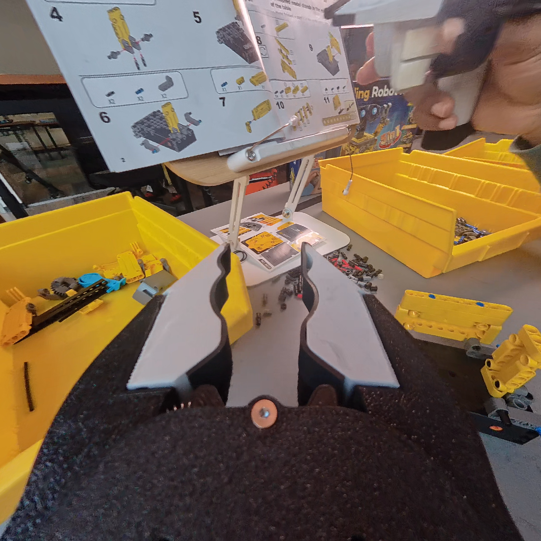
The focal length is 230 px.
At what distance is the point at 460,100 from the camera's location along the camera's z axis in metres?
0.194

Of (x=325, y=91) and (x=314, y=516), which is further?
(x=325, y=91)

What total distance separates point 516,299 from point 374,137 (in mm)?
449

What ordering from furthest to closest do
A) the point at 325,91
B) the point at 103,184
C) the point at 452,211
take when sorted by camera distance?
the point at 103,184 → the point at 325,91 → the point at 452,211

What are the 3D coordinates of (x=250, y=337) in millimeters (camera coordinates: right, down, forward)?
(-22, 74, 252)

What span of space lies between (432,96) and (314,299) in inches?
8.76

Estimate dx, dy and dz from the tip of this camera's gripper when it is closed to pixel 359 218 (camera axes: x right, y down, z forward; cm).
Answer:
(15.4, -7.6, 24.3)

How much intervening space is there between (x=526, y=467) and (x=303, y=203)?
1.646 feet

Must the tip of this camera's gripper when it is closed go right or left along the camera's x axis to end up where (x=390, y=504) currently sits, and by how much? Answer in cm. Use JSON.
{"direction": "right", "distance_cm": 2.1}

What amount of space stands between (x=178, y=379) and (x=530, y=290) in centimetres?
41.2

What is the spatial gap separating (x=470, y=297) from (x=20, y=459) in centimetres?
42.3

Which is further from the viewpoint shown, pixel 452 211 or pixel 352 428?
pixel 452 211

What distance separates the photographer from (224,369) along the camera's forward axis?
7.2 cm

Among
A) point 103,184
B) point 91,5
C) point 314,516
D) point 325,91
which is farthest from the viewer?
point 103,184

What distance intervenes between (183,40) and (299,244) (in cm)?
27.1

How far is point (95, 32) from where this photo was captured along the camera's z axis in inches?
6.18

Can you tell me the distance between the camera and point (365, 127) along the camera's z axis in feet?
1.709

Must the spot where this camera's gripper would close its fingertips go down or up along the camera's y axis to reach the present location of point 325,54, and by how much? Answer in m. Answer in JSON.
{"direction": "up", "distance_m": 0.278}

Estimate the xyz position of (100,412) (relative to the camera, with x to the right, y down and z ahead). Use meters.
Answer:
(-0.042, 0.035, 0.056)

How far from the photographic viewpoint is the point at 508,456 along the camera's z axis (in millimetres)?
159

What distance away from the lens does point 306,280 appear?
105mm

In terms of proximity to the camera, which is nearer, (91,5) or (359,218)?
(91,5)

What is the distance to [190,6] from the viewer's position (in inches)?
7.12

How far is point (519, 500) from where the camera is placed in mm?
142

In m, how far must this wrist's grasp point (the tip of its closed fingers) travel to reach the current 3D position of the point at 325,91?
0.287

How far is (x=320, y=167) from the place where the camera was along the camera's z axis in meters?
0.445

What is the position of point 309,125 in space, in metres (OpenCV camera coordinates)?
(0.050, -0.185, 0.290)
